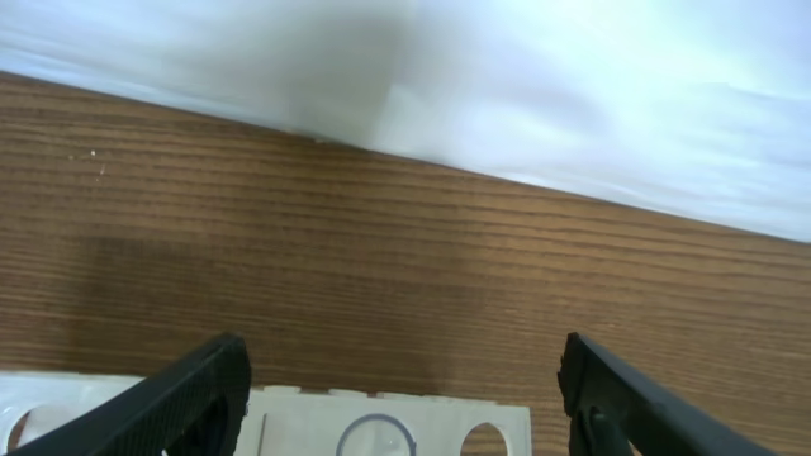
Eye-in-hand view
The left-right offset of the test tube @ 375,437 with respect to the end effector is 0.009 m left.
Viewed through the wrist-mounted camera, the test tube @ 375,437 is displaced vertically from the gripper's boresight by 0.037 m down.
Projected onto the approach axis, the distance from the fingertips to the test tube @ 375,437 comes to 0.005 m.
